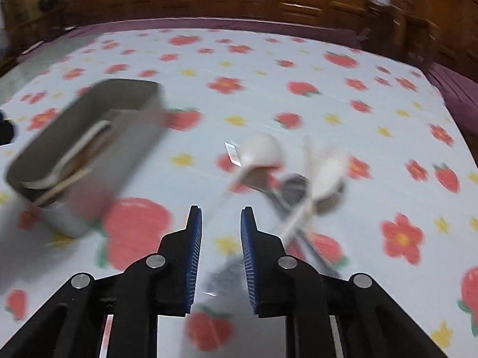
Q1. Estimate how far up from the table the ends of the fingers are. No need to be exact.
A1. 8 centimeters

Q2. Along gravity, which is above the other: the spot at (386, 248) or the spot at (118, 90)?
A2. The spot at (118, 90)

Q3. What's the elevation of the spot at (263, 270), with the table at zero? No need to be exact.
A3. 11 centimeters

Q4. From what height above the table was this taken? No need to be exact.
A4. 20 centimeters

